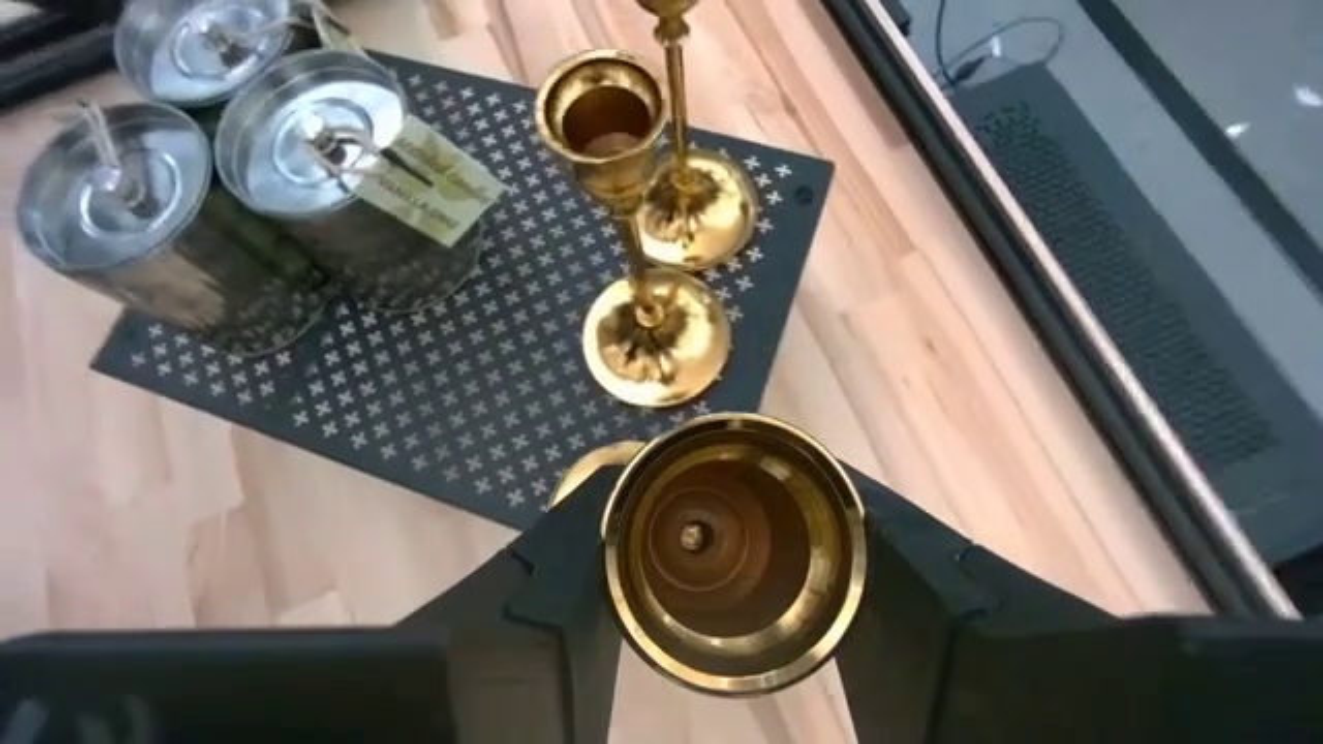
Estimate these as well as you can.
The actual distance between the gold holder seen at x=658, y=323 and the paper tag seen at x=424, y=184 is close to 10.7 cm.
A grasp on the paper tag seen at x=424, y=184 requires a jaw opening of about 4.5 cm.
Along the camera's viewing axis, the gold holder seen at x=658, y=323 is 28.8 cm out.
